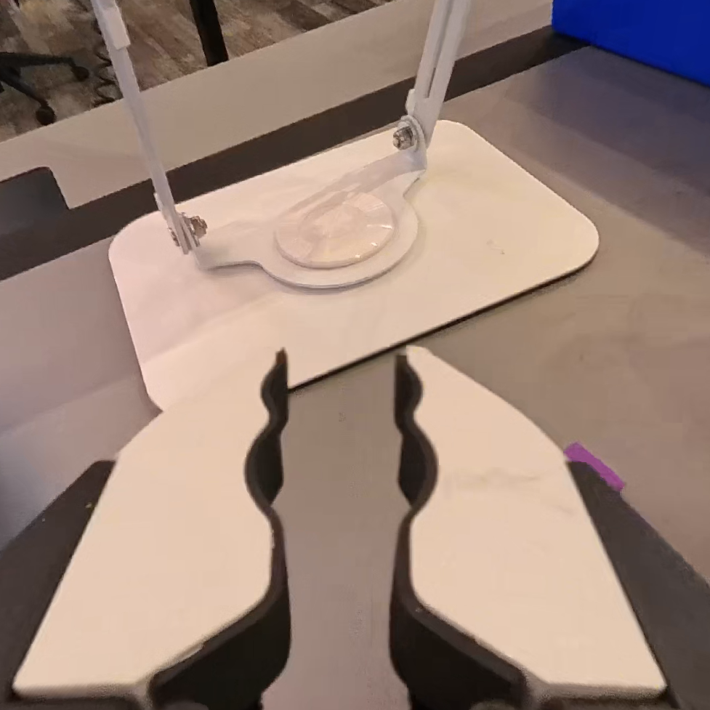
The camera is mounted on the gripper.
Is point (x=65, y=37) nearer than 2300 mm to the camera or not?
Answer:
No.
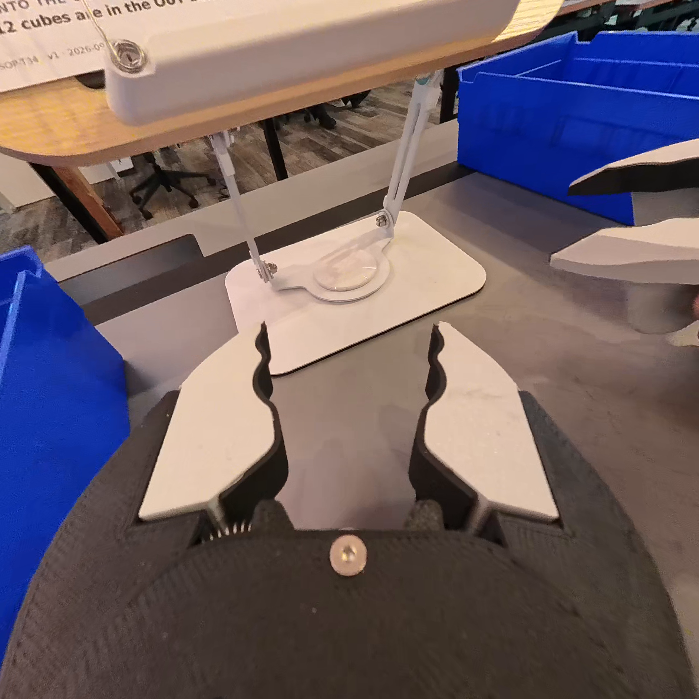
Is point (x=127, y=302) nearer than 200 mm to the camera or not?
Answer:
No.
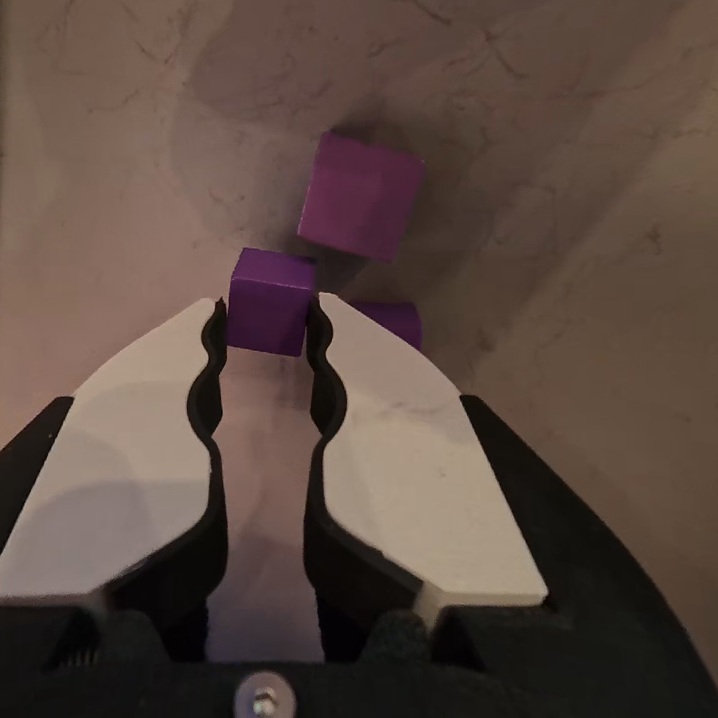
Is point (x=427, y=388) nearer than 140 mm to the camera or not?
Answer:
Yes.
